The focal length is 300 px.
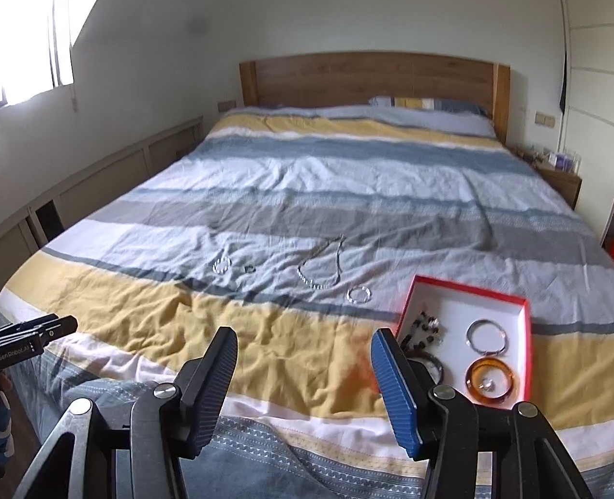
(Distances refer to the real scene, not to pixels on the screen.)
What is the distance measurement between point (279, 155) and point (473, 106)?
1.299m

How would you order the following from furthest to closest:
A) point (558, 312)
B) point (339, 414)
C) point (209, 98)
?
point (209, 98) > point (558, 312) > point (339, 414)

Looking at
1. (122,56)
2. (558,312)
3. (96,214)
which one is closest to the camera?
(558,312)

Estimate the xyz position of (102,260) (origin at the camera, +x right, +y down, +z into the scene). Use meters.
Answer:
(-0.515, 0.025, 0.626)

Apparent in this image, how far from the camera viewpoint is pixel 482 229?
0.614m

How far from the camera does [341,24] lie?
155.9 centimetres

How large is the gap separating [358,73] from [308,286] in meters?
1.712

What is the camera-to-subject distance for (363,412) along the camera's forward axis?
1.060 feet

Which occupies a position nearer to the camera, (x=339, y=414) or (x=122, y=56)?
(x=339, y=414)

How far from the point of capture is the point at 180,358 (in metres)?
0.396

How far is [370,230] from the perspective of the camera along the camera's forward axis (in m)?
0.661

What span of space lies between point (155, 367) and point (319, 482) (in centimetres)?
29.0

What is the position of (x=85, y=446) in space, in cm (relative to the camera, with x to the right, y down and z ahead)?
(-5.4, 4.8, 4.6)

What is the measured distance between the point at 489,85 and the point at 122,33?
2.354 m

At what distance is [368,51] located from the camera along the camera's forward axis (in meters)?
1.589

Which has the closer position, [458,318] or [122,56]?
[458,318]

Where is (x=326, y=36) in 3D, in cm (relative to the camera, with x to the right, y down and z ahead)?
(13.6, -143.6, 163.2)

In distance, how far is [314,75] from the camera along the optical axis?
1.773 metres

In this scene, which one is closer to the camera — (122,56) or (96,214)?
(96,214)

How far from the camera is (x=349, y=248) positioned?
61.5 centimetres

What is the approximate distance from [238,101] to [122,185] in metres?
1.084

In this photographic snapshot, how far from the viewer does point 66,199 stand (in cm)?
121.0

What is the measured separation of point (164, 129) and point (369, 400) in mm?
2167
